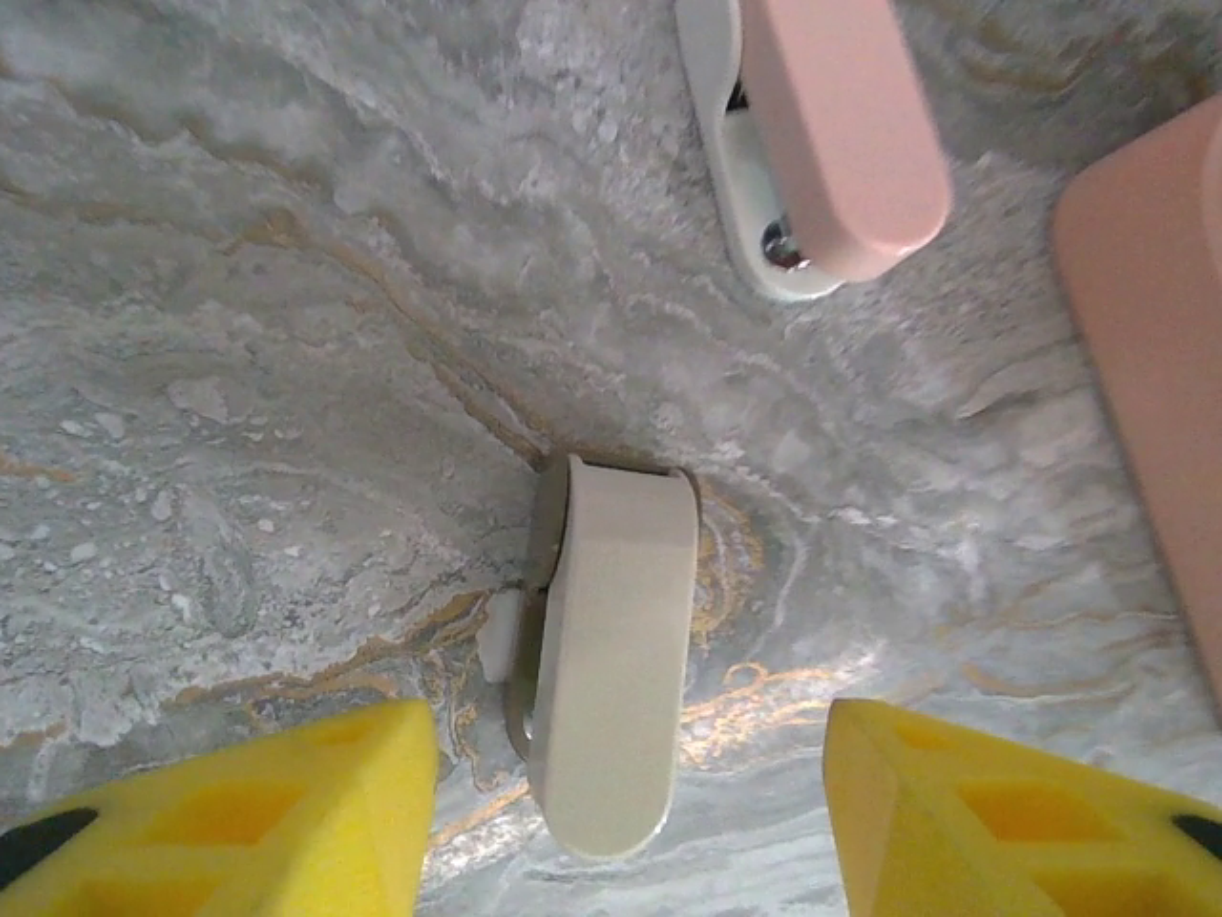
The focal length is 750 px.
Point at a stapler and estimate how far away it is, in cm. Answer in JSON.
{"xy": [812, 113], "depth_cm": 11.8}
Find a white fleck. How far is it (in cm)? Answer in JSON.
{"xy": [107, 421], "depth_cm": 13.4}
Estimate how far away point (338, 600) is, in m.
0.146
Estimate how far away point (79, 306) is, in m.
0.131
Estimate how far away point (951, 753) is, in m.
0.073
